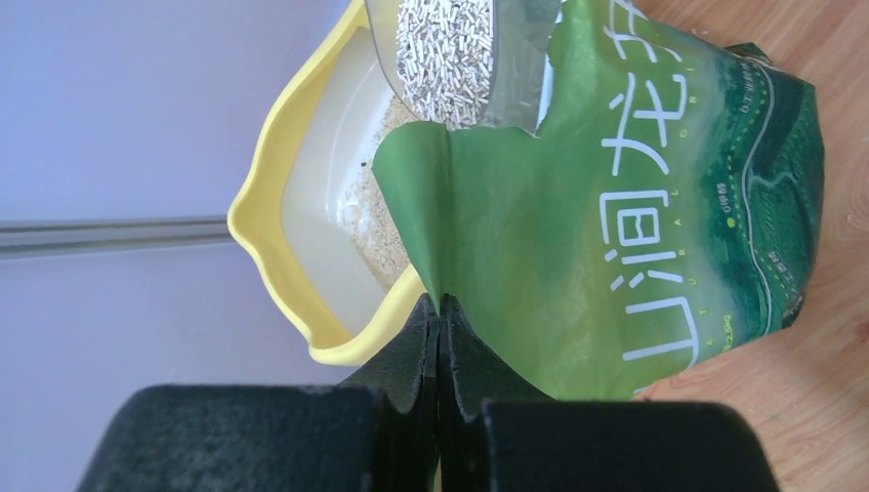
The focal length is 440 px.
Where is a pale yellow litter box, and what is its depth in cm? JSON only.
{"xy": [330, 296], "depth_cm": 50.9}
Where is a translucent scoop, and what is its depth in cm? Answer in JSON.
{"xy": [523, 105], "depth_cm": 17.0}
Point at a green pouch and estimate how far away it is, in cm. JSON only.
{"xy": [614, 233], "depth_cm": 18.1}
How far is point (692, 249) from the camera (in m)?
0.194
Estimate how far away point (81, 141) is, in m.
0.476
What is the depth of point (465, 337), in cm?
10.4
